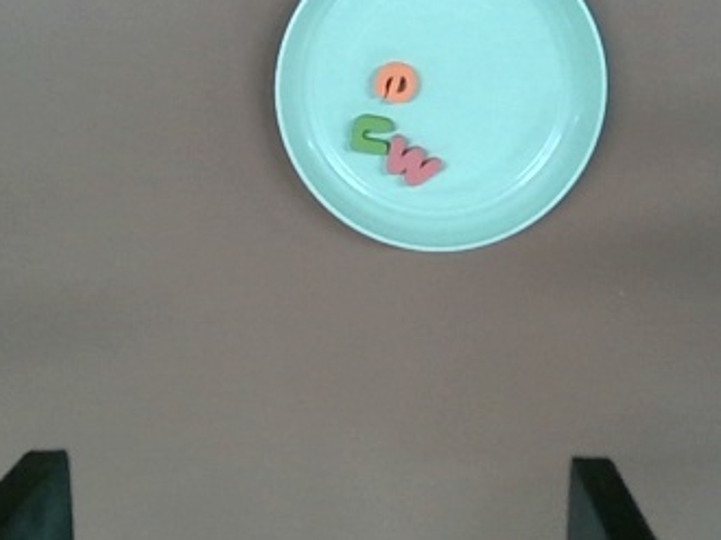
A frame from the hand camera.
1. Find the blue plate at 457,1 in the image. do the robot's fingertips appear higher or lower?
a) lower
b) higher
a)
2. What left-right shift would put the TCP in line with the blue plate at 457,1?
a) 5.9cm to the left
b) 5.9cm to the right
b)
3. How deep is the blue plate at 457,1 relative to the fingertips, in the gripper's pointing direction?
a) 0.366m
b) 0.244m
a)
